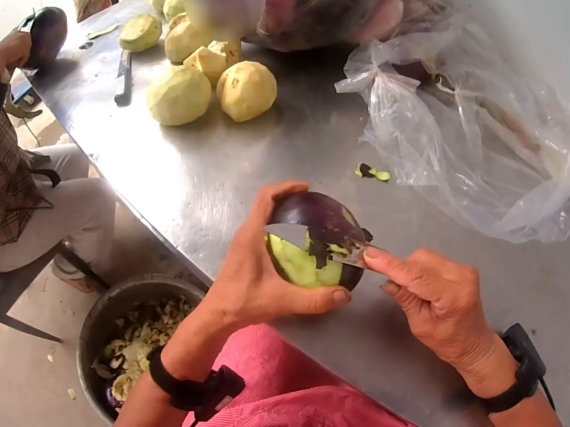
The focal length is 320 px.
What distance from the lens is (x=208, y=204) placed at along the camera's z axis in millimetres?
362

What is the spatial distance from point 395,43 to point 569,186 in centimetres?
36.8

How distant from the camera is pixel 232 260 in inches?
10.08

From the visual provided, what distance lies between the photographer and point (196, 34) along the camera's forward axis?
0.489 meters

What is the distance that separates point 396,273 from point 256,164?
0.238 m

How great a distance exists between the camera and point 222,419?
14.83 inches

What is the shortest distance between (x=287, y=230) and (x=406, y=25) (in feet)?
1.443

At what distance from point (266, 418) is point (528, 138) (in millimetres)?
668

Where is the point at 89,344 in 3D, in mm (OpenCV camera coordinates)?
(-676, 430, 852)

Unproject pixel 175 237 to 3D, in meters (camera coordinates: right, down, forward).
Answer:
(-0.123, 0.025, 0.338)

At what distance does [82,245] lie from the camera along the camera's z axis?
0.844m

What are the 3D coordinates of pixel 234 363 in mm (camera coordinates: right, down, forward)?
(-82, 231, 446)

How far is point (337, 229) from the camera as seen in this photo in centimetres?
24.1

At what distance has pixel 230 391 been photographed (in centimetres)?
30.1

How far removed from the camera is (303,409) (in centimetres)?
41.6

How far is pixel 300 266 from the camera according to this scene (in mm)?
240

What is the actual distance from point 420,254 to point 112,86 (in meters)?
0.579
